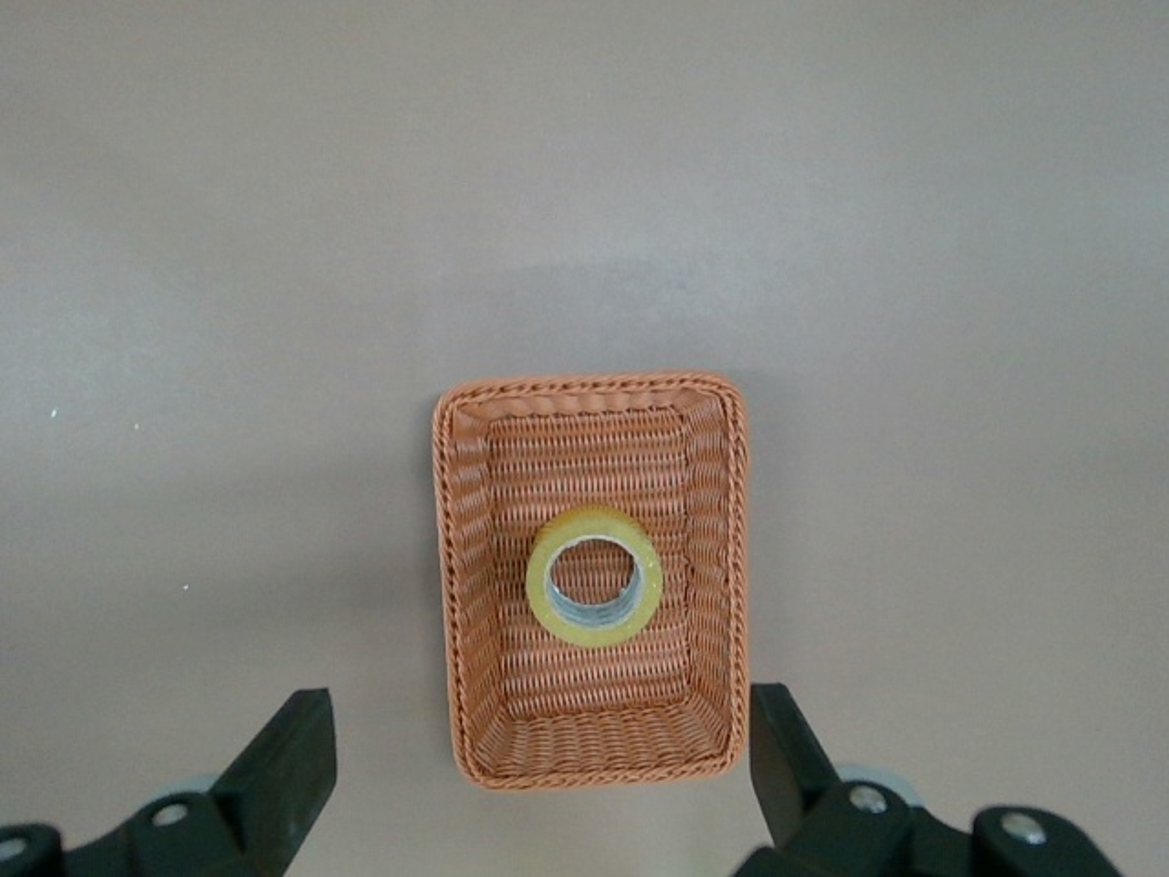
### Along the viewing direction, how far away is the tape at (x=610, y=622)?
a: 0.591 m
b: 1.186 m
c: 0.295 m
a

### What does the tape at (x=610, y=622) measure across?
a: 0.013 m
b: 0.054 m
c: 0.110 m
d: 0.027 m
c

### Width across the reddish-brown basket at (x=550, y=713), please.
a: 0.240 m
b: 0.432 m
a

